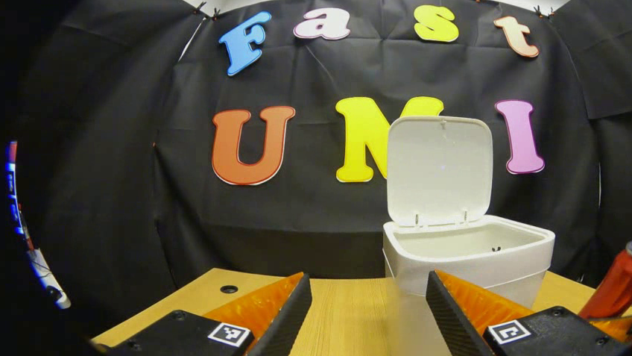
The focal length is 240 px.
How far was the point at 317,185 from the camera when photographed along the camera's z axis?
0.688m

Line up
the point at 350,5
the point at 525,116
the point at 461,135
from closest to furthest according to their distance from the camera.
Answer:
1. the point at 461,135
2. the point at 525,116
3. the point at 350,5

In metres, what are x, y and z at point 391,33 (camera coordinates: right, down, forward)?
(0.237, -0.595, 0.680)

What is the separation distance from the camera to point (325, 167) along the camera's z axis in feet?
2.275

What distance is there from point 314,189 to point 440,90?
0.543m

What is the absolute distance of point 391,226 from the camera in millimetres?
341

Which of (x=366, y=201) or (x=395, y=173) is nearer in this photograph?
(x=395, y=173)

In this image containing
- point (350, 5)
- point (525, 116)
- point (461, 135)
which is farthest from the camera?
point (350, 5)

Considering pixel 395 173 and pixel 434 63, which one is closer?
pixel 395 173

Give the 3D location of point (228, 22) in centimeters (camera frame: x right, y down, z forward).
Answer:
(-44.0, -75.2, 78.2)

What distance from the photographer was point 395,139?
335mm

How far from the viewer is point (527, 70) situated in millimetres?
541

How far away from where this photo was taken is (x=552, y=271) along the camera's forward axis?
45.9 cm

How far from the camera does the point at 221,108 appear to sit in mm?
754

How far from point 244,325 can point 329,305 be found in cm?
49.1

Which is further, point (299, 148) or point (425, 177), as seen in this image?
point (299, 148)

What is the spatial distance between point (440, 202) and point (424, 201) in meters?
0.027

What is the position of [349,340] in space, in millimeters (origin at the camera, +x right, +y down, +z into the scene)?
(41, 348, 350)

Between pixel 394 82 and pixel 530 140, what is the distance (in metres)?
0.512

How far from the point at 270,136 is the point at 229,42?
20.29 inches

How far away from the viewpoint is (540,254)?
0.138m

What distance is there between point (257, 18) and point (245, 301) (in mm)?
1067

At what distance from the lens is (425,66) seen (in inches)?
26.26
